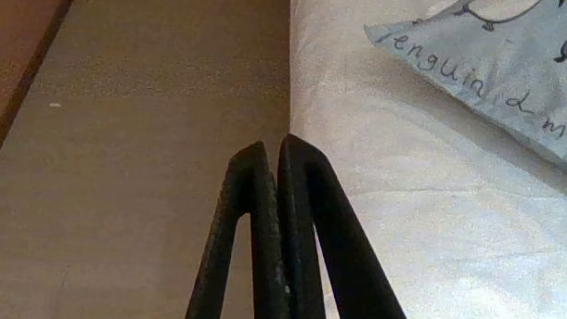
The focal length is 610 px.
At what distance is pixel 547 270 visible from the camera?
55.7 cm

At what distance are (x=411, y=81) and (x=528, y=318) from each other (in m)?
0.32

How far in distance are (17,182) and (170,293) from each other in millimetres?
505

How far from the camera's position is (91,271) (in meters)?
1.22

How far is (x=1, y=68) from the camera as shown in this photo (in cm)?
147.3

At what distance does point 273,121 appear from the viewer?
158.4cm

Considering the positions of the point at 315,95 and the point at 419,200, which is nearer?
the point at 419,200

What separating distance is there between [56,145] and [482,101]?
3.757 ft

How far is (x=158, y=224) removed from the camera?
4.313ft

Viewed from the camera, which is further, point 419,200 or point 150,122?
point 150,122

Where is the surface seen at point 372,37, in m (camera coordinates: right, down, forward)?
(0.100, -0.138, 0.712)

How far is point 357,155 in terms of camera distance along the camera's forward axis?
0.66 m

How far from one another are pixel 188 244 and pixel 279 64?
70.0 cm

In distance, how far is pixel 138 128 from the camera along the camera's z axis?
1.54 m

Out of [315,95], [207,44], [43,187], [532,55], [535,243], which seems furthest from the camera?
[207,44]

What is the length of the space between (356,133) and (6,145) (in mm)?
1120

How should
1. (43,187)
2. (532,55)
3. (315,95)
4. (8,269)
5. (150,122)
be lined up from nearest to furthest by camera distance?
(532,55), (315,95), (8,269), (43,187), (150,122)

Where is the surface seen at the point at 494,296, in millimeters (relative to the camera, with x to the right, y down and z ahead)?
(183, 121, 543)

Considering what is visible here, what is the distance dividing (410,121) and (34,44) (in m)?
1.35

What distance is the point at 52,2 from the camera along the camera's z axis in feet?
6.01

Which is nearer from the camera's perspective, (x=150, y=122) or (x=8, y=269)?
(x=8, y=269)

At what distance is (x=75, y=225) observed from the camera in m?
1.30

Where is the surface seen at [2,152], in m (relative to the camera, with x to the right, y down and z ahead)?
(-0.709, -0.017, 1.460)
